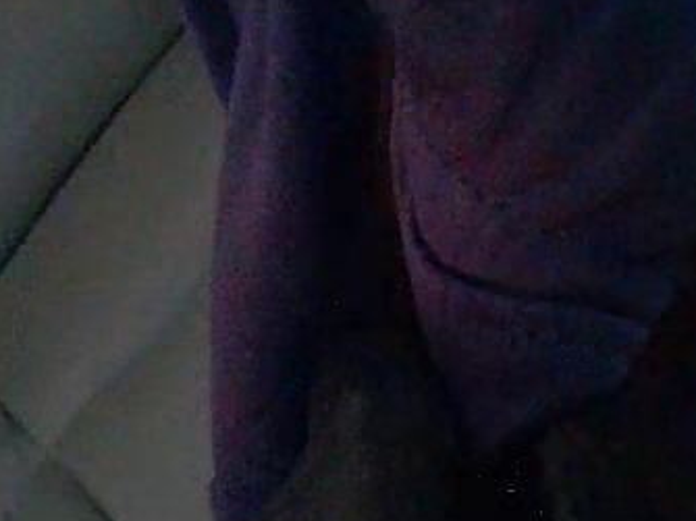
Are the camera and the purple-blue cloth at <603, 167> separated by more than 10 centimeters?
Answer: No
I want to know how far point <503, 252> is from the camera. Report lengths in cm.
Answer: About 6 centimeters from the camera.
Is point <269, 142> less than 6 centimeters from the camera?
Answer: No
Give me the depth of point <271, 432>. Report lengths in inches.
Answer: Around 4 inches.
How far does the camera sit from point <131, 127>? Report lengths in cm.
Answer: Roughly 83 centimeters from the viewpoint.
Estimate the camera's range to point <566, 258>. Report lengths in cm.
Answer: Looks like 6 centimeters.
